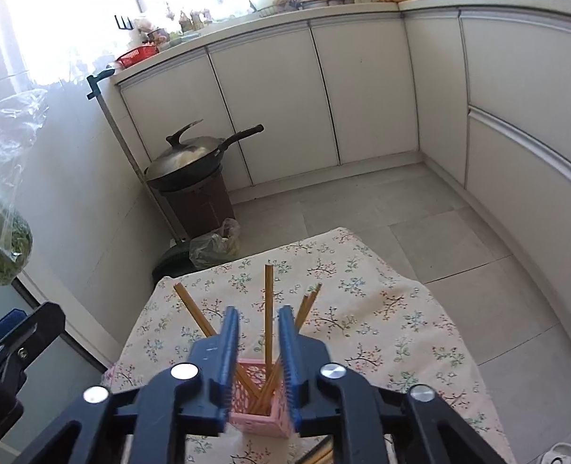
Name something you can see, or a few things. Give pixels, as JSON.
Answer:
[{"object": "upright chopstick", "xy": [267, 306]}]

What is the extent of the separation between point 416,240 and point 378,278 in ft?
1.735

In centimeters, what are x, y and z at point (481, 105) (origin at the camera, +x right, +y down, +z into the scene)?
(61.3, -39.1, 68.6)

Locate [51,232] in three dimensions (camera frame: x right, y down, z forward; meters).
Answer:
(-0.559, -0.007, 0.533)

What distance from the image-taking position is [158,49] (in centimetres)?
123.9

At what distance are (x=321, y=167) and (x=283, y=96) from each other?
1.212 feet

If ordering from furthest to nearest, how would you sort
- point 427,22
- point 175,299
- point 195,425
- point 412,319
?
point 427,22 → point 175,299 → point 412,319 → point 195,425

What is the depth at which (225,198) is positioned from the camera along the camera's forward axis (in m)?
1.110

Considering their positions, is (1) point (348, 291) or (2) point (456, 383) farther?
(1) point (348, 291)

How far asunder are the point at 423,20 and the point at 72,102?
1.237 meters

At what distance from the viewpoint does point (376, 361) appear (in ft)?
1.252

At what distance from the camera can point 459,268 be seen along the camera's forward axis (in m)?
0.786

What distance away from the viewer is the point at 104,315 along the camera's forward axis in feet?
2.200

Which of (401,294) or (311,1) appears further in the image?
(311,1)

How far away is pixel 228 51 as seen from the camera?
0.947m

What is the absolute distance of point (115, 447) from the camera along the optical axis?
5.5 cm

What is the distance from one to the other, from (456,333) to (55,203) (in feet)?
2.958

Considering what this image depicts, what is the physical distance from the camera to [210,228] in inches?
43.60
